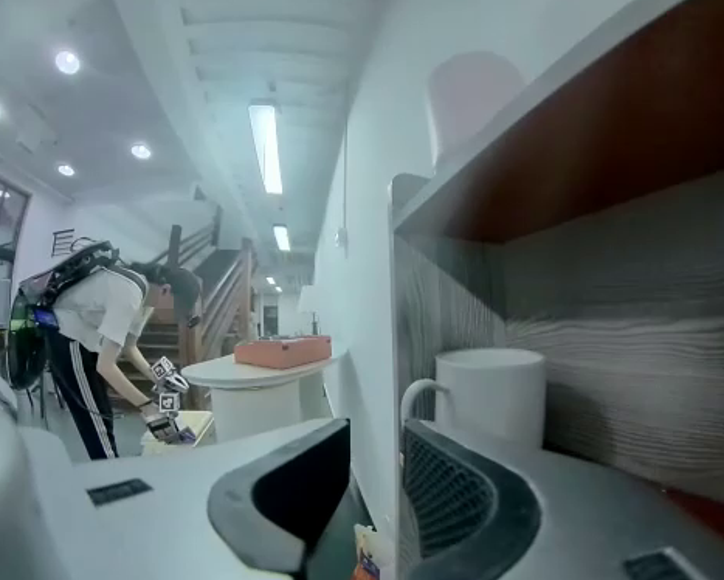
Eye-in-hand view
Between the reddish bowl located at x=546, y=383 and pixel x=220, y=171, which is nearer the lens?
no reddish bowl in view
Point to any cup.
x=490, y=394
